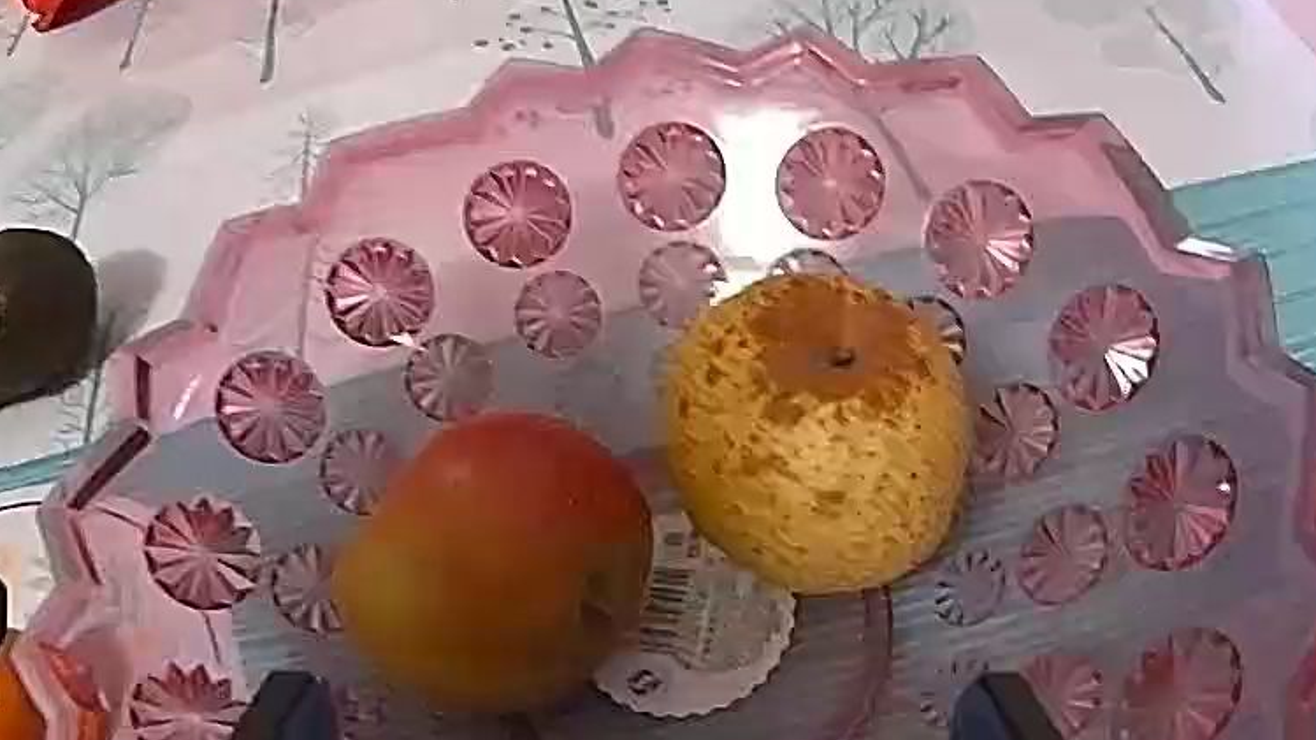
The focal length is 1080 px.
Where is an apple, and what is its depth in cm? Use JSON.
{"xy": [498, 561], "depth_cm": 20.5}
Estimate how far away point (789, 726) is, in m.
0.233
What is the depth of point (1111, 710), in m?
0.190
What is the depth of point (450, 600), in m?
0.203
